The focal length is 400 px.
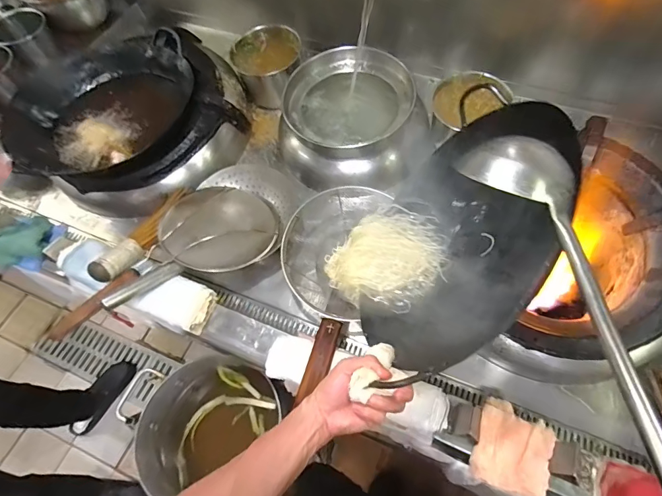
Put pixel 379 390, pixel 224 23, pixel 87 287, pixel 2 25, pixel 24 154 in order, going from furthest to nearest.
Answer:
pixel 224 23 > pixel 2 25 > pixel 24 154 > pixel 87 287 > pixel 379 390

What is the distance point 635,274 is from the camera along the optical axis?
29.36 inches

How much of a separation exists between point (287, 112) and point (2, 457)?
153.3 centimetres

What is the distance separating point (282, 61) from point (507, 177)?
0.82 meters

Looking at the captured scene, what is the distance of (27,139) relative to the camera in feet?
3.33

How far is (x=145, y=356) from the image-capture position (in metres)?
1.59

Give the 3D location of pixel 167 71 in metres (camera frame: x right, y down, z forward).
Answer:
(-0.411, -0.447, 1.047)

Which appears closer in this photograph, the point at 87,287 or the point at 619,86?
the point at 87,287

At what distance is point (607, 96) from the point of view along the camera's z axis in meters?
1.04

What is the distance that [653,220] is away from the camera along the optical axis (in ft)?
2.37

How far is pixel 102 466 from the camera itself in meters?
1.47

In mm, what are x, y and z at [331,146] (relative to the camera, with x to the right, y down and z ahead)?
(3, -236, 930)

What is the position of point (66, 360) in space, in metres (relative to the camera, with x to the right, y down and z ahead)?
(-0.987, 0.424, 1.581)

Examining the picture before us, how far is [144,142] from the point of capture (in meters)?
1.00

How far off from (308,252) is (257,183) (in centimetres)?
21.0

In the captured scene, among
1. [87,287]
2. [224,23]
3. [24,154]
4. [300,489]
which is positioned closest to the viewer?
[300,489]

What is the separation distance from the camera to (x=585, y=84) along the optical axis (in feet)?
3.50

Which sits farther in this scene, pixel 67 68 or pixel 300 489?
pixel 67 68

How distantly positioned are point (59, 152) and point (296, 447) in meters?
0.90

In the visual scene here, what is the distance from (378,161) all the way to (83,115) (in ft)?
2.42

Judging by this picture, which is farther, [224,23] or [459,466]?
[224,23]

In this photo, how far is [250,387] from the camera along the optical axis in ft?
3.24

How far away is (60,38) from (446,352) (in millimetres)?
1365
